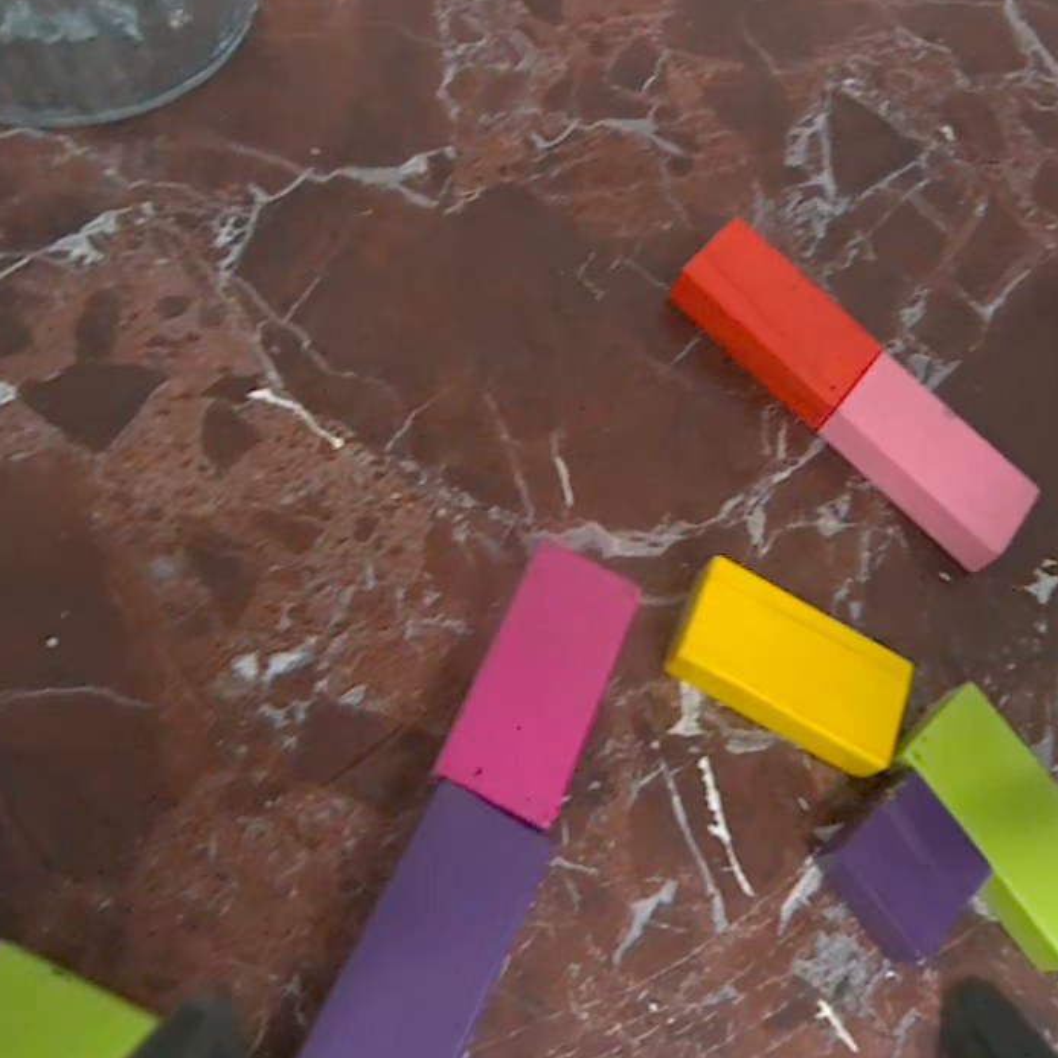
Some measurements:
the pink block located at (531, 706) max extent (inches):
2.3
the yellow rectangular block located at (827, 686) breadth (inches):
1.2
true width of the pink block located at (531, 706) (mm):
28
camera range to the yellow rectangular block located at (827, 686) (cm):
26.1
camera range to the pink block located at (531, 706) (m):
0.239
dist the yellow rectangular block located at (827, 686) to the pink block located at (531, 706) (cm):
7.7
